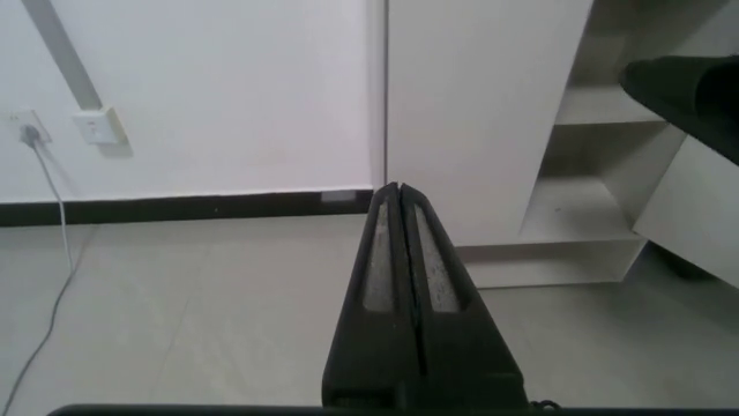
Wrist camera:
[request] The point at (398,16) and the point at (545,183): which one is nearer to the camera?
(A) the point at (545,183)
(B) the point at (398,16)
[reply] B
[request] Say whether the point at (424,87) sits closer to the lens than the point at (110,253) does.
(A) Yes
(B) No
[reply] A
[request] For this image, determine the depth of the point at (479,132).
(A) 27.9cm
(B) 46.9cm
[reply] B
